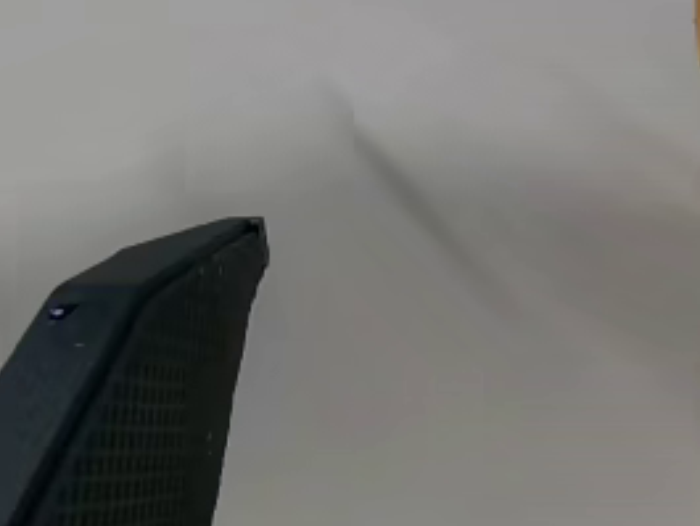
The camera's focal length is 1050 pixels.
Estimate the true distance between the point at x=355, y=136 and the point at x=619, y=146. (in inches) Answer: Around 4.3 in.
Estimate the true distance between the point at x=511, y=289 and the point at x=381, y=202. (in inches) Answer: Around 2.8 in.
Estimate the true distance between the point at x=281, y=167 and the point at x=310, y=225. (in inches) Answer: Around 1.7 in.
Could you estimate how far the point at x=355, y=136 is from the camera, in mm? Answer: Around 437 mm.
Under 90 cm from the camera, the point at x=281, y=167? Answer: Yes.
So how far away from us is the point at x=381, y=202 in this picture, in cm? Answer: Around 39.6 cm.
